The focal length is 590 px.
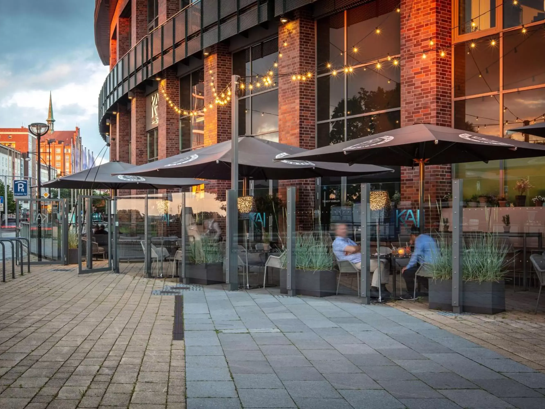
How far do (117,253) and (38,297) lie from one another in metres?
4.41

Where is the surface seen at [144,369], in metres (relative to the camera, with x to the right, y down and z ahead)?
(-1.15, 1.48, 5.25)

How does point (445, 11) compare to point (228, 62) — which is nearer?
point (445, 11)

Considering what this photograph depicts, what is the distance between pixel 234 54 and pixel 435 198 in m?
12.6

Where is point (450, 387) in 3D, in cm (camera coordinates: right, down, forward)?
(142, 146, 473)

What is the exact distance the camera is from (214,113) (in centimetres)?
1978

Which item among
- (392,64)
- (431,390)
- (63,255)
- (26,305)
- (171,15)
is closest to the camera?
(431,390)

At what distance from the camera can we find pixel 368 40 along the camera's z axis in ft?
47.8

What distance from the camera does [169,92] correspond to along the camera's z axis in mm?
23378

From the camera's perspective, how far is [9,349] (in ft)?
19.7

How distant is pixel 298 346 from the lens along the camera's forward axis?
6.13 meters

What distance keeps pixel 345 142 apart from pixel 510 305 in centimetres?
359

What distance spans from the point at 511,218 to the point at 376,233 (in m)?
1.85

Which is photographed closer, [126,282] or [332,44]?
[126,282]

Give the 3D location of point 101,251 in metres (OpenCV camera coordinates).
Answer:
(-5.05, 1.39, 17.28)

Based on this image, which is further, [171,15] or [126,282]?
[171,15]

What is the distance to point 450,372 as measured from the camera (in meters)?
5.16

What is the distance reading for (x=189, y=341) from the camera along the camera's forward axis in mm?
6382

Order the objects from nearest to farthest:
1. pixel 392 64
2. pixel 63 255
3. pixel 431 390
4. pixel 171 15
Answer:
pixel 431 390, pixel 392 64, pixel 63 255, pixel 171 15

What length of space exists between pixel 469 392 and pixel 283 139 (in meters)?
12.2

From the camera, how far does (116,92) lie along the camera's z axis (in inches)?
1139

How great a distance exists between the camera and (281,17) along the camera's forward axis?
15945 millimetres

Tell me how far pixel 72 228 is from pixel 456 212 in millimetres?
13491
